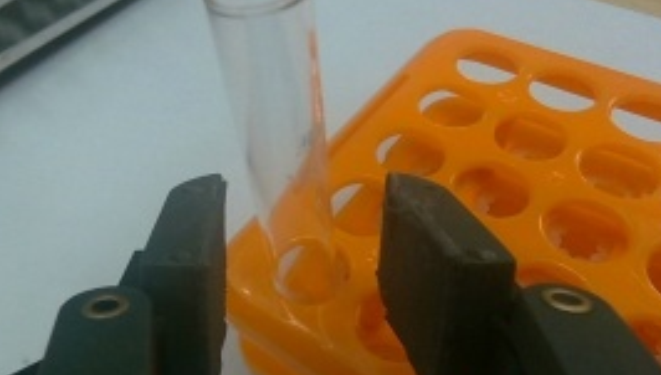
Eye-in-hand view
**Question:** How much farther from the camera is the orange plastic rack at <610, 214> than the surface at <209, 301>?
Options: 1.4 in | 6.0 in | 3.7 in | 2.3 in
**Answer:** 2.3 in

**Question:** What's the depth to the surface at <560, 204>?
Options: 2.6 in | 5.3 in
**Answer:** 5.3 in

**Question:** Work out how far the surface at <6, 95> is from the camera's viewpoint.
Options: 9.7 in | 5.6 in | 3.2 in
**Answer:** 9.7 in

**Question:** Work out which of the surface at <403, 199> and the surface at <403, 100> is closer to the camera.
Options: the surface at <403, 199> | the surface at <403, 100>
**Answer:** the surface at <403, 199>

